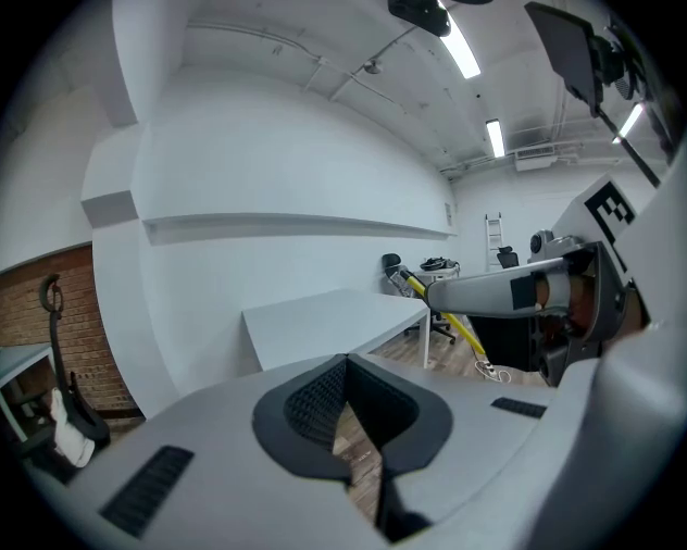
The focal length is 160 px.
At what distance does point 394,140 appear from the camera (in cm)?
209.6

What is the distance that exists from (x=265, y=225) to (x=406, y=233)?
78.79 inches

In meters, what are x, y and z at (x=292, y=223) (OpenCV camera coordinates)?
(-0.447, -0.457, 1.381)

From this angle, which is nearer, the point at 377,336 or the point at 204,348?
the point at 377,336

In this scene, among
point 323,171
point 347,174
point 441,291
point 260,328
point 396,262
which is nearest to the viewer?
point 441,291

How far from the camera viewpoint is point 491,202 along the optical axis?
2944 millimetres

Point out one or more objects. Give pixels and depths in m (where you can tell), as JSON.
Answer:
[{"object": "table", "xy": [323, 320], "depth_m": 0.857}, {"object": "knife", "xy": [459, 324]}]

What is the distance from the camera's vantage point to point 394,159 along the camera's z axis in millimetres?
2070

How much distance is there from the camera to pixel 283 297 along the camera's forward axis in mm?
1343

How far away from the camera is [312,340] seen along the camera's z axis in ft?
2.08

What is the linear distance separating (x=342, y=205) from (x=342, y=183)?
0.827 feet

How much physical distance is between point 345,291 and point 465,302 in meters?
1.41

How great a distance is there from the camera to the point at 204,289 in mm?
980

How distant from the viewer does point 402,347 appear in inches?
68.50

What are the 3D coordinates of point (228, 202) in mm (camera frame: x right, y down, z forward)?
(-792, -500, 947)

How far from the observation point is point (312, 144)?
1.30m

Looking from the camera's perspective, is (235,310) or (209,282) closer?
(209,282)

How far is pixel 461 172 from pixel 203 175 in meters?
4.95
